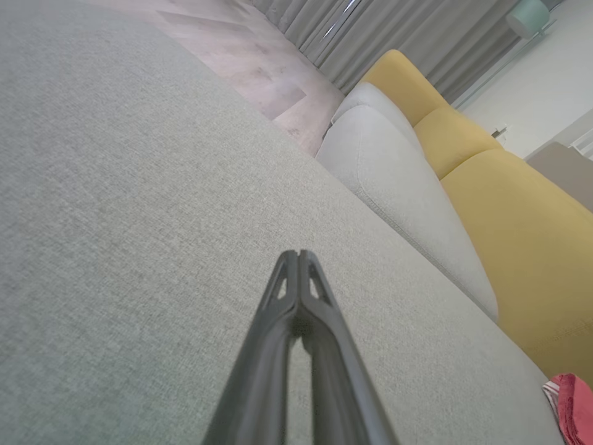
dist the spot at pixel column 535, row 323 to the spot at pixel column 251, row 214?
a) 46 centimetres
b) 25 centimetres
c) 83 centimetres
d) 151 centimetres
c
Which one is deeper in the image, the spot at pixel column 251, row 214 or the spot at pixel column 57, row 173?
a) the spot at pixel column 57, row 173
b) the spot at pixel column 251, row 214
b
What is the distance between the spot at pixel column 546, row 65 and the spot at pixel column 525, row 54, measured point to point?
a) 196 centimetres
b) 57 centimetres
c) 86 centimetres
d) 130 centimetres
b
Looking at this photo, is the spot at pixel column 535, row 323 or the spot at pixel column 199, row 424 farther from where the picture was taken?
a) the spot at pixel column 535, row 323
b) the spot at pixel column 199, row 424
a
For the spot at pixel column 433, row 41 and the spot at pixel column 525, row 54, how much farther from the camera is the first?
a) 72 centimetres
b) 43 centimetres
b
